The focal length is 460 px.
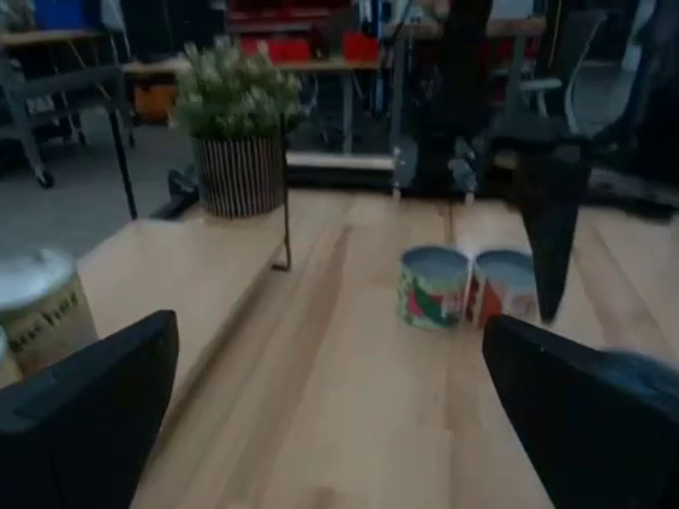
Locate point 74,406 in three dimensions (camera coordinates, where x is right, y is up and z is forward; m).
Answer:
(-0.037, -0.021, 0.060)

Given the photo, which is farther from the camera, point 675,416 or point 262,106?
point 262,106

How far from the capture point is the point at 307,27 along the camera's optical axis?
128.38 inches

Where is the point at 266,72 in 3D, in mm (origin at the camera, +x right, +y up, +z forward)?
(-98, 242, 604)

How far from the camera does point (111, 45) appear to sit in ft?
11.830

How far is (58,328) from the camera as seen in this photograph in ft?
0.809

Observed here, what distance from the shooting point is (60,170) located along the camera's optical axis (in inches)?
136.97

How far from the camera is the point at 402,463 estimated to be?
312 millimetres

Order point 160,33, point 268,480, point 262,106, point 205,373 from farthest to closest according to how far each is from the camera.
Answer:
1. point 160,33
2. point 262,106
3. point 205,373
4. point 268,480

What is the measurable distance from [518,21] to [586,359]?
300.0 centimetres

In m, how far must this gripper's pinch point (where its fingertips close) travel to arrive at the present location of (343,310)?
0.356

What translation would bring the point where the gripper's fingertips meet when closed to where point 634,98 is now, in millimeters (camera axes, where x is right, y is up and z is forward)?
(150, 100, 138)

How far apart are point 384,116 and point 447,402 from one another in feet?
11.674

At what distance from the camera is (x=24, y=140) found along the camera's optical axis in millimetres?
3183

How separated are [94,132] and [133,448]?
480.4cm

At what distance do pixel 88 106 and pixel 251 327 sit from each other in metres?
3.889

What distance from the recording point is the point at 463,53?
1.946ft

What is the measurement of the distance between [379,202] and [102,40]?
3.821m

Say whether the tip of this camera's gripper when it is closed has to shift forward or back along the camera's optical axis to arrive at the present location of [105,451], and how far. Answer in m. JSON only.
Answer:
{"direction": "back", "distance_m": 0.040}

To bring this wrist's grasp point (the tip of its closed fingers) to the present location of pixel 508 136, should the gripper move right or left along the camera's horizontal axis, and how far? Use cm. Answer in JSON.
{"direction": "right", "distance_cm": 8.5}

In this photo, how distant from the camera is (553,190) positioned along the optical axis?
235mm

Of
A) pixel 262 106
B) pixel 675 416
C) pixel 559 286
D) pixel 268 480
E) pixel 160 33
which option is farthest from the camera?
pixel 160 33

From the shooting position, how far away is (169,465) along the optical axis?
30.3 cm

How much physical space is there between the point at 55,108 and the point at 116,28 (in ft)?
2.692

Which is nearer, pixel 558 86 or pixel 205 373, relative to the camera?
pixel 205 373

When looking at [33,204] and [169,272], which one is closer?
[169,272]

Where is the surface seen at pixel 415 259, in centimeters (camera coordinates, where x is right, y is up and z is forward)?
(7.1, -0.5, 44.2)
